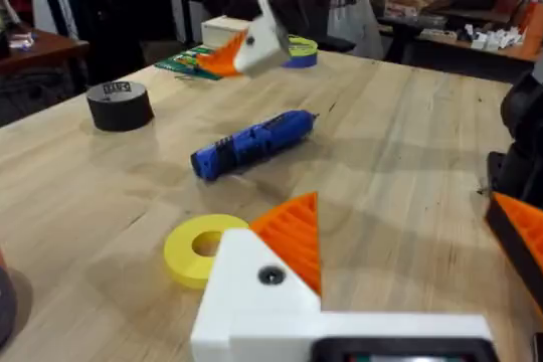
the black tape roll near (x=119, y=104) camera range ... 53.9 cm
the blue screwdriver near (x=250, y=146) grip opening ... 4.9 cm
